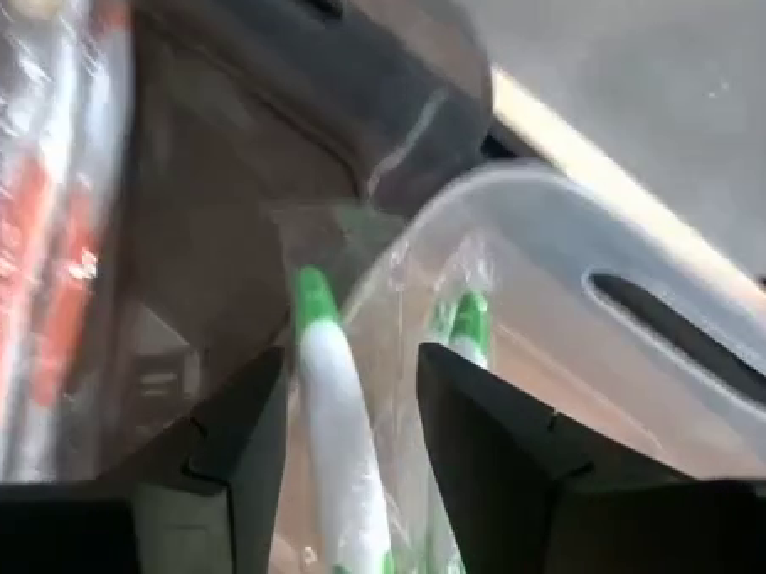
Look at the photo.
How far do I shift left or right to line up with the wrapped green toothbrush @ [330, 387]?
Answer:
0.005 m to the left
